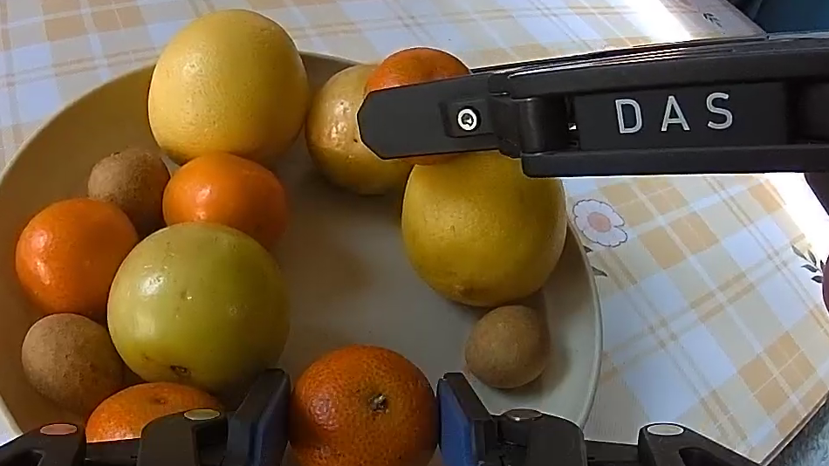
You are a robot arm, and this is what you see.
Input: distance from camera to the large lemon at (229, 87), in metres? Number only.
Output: 0.199
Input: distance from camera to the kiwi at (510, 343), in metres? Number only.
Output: 0.189
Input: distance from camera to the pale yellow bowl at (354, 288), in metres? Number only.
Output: 0.217
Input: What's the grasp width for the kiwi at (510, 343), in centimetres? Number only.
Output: 2.6
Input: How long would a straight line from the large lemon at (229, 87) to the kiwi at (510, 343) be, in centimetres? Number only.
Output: 11.6
